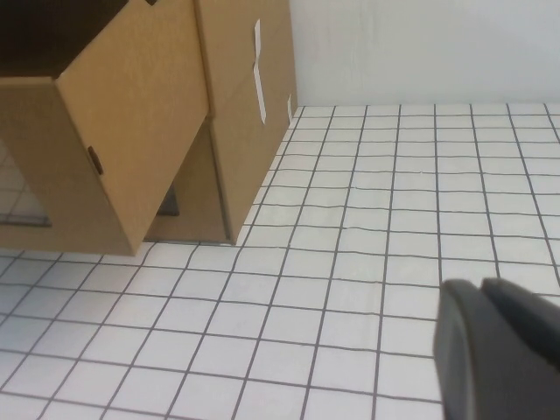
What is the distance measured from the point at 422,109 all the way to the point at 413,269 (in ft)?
1.193

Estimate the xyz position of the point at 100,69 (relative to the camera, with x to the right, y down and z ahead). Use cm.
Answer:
(-9.4, -8.0, 29.0)

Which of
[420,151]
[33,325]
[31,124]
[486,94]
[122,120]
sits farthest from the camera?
[486,94]

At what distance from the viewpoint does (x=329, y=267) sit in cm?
49.3

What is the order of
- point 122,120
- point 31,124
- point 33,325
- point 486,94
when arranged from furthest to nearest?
point 486,94, point 33,325, point 122,120, point 31,124

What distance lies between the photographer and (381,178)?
2.023 feet

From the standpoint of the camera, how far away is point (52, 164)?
29.3 cm

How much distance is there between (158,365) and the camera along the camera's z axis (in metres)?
0.418

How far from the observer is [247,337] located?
1.415ft

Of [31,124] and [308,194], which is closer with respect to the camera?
[31,124]

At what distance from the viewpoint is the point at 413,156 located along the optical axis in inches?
25.71

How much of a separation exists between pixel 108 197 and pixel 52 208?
0.041 meters

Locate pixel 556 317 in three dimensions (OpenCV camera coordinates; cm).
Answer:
(5.0, 1.8, 9.3)

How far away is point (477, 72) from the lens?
73.9 cm

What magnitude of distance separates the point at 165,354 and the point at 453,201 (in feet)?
1.090

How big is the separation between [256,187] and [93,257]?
195 mm

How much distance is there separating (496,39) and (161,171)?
1.781 feet

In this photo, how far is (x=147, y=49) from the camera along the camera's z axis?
13.43 inches

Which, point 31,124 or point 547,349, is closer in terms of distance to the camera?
point 547,349

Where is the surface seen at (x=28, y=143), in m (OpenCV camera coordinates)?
(-0.131, -0.039, 0.285)

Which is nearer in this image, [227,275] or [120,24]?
[120,24]

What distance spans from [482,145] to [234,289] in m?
0.373

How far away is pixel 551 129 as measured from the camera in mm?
670
